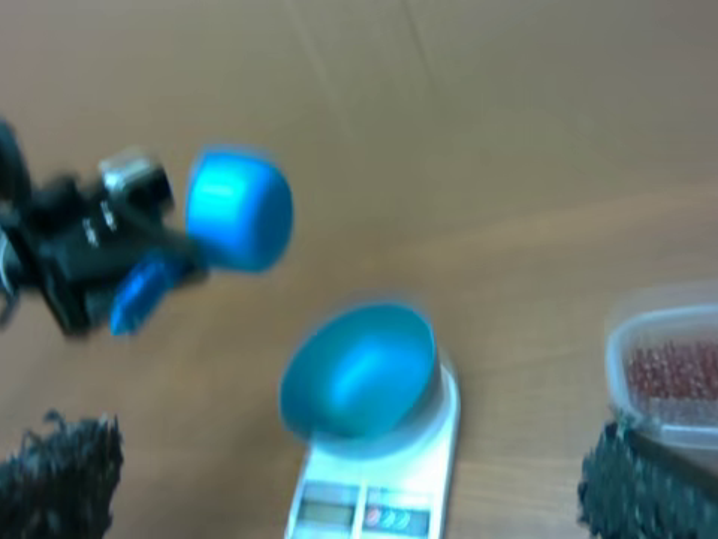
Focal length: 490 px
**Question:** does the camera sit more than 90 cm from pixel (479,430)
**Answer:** no

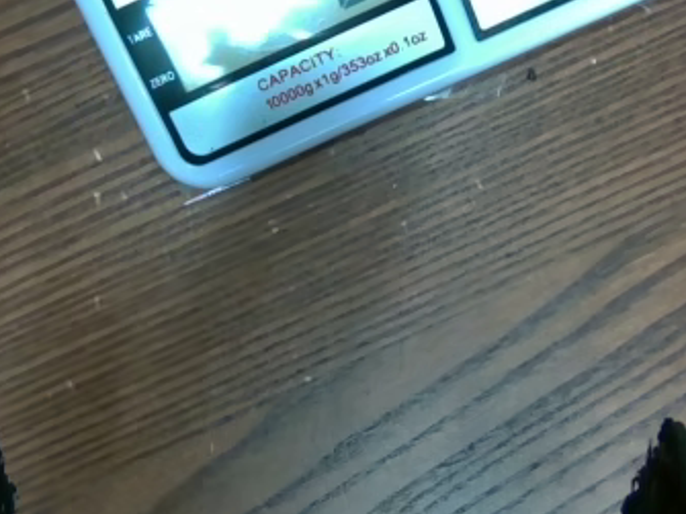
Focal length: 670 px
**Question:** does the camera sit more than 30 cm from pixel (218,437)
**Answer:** no

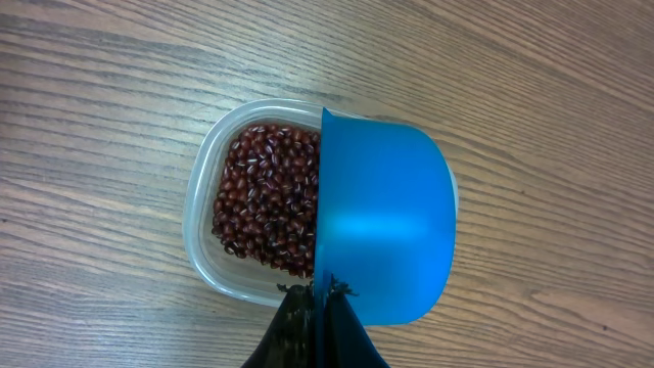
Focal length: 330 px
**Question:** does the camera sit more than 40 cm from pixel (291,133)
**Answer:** no

